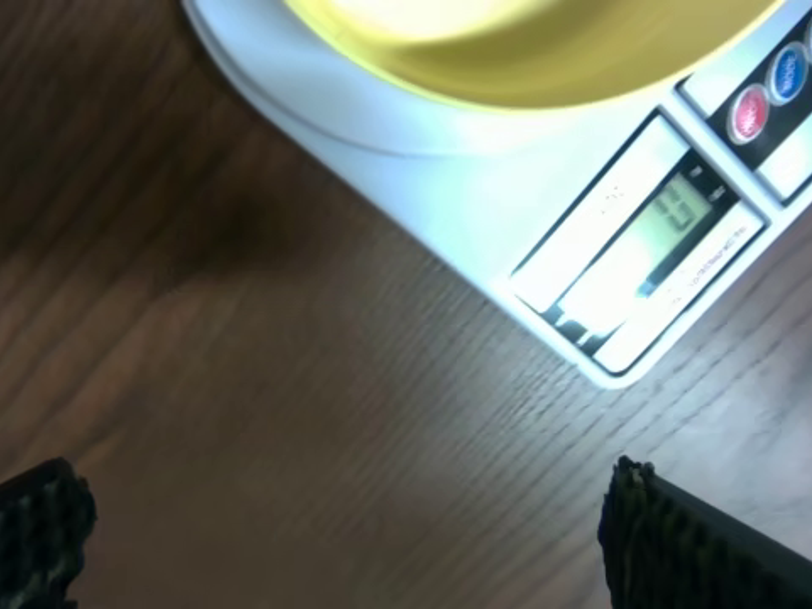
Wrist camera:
For the red button to end up at the display, does it shift right or left?
Answer: left
With respect to the scale seen at (603, 210), what is the relative position of the red button seen at (748, 115) along the camera's left/right, up/down and forward/back axes? [metres] Count right and down and forward as positive.
Answer: [0.042, -0.028, -0.005]
Starting at the display in the picture, would you move down or up to reach the red button?
Answer: up
